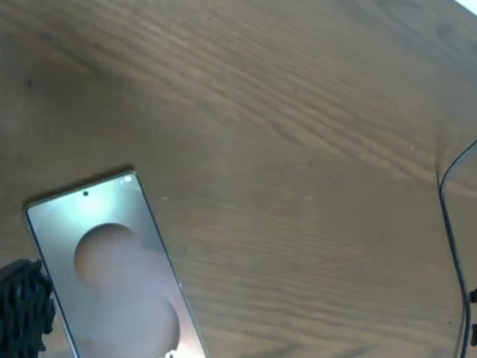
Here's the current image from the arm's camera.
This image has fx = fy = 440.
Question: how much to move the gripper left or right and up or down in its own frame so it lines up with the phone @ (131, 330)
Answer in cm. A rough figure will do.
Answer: 9 cm left, 17 cm down.

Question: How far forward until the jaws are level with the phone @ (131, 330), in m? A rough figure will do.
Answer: 0.13 m.

